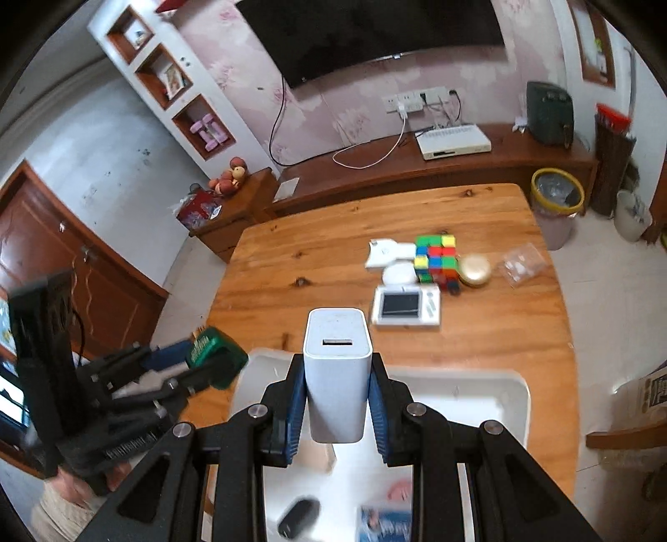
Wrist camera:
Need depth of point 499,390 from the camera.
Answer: 0.207 m.
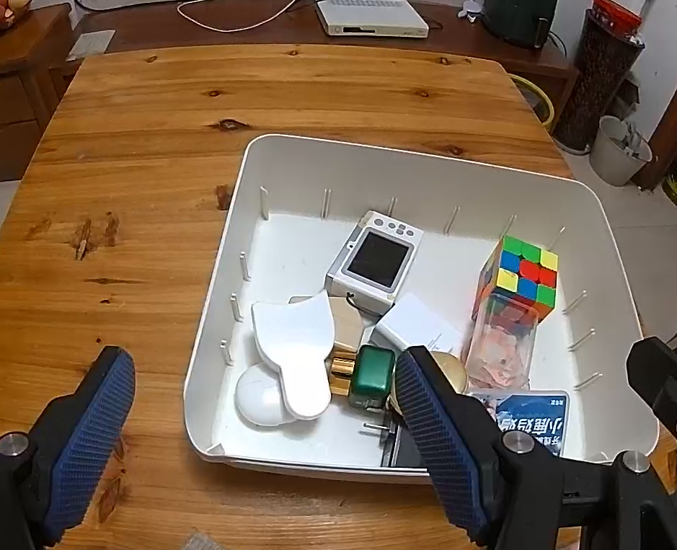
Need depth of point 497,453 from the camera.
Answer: 0.080 m.
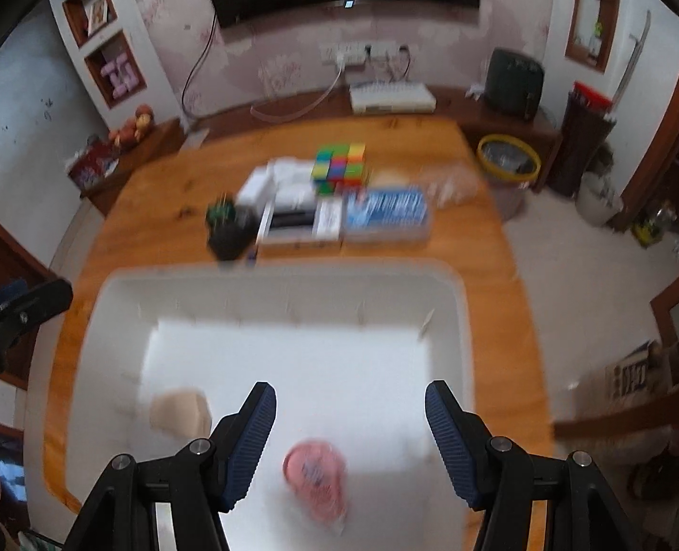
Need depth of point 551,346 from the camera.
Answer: 0.821 m.
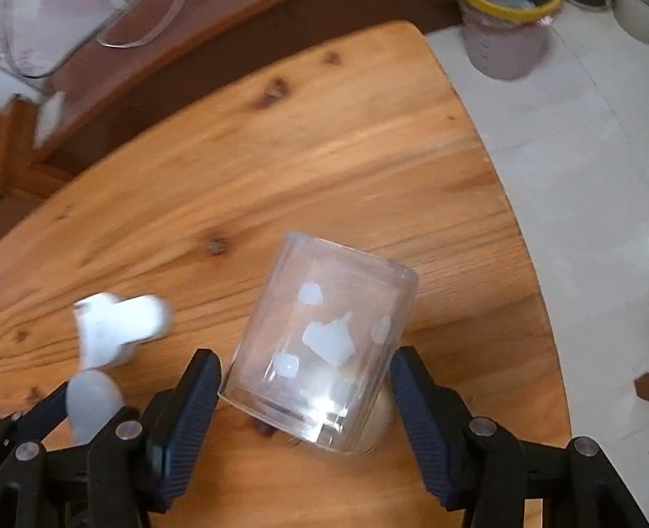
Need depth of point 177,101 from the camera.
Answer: 0.889 m.
